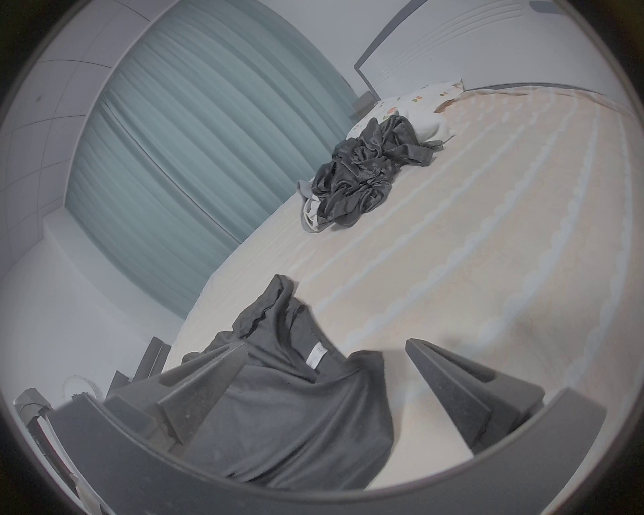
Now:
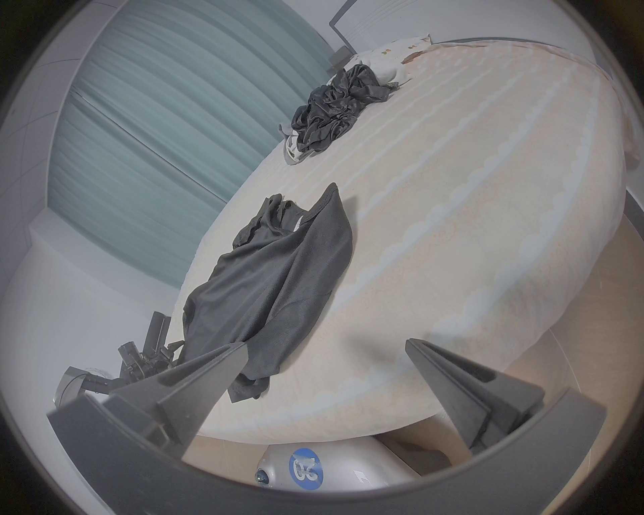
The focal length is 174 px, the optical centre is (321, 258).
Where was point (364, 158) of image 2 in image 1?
[412, 271]
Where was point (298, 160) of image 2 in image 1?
[316, 229]
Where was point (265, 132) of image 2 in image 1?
[284, 175]
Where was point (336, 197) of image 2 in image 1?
[378, 377]
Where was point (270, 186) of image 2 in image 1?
[282, 254]
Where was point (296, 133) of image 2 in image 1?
[317, 198]
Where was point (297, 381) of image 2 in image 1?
out of view
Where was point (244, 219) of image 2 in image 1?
[250, 286]
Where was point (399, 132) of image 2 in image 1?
[465, 236]
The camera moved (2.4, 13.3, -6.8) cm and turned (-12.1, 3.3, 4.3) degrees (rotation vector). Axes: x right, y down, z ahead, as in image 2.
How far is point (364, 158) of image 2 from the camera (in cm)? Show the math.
In image 1: (412, 271)
Lens distortion: too large to triangulate
Depth by eye: about 26.1 cm
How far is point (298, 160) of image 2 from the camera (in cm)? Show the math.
In image 1: (316, 229)
Lens distortion: too large to triangulate
Depth by eye: about 47.1 cm
